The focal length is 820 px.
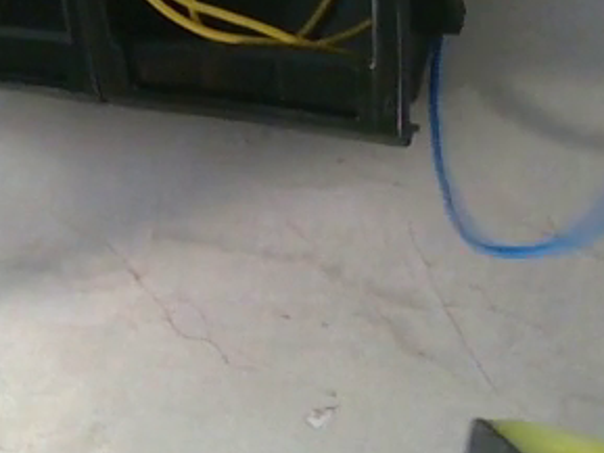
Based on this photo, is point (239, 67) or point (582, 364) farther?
point (239, 67)

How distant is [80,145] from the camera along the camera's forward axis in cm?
34.6

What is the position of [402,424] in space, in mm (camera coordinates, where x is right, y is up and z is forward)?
(29, -60, 266)

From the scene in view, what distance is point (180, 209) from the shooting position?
0.318 metres

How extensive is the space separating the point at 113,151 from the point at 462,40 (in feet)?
0.473

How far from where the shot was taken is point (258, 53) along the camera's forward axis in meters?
0.272

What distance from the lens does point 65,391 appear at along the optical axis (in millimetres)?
309

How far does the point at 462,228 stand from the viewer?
0.280 metres

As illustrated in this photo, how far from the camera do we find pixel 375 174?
29.6cm

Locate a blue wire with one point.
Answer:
[504,253]

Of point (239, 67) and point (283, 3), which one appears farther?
point (283, 3)

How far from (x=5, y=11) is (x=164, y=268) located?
6.80 inches

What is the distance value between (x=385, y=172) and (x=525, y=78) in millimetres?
55

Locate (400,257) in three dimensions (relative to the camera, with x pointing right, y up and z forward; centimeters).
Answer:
(3.1, -1.0, 28.3)

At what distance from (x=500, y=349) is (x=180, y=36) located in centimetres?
14.7

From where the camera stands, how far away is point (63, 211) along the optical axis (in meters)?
0.336

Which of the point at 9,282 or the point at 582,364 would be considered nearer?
the point at 582,364

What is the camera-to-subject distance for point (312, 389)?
0.278m
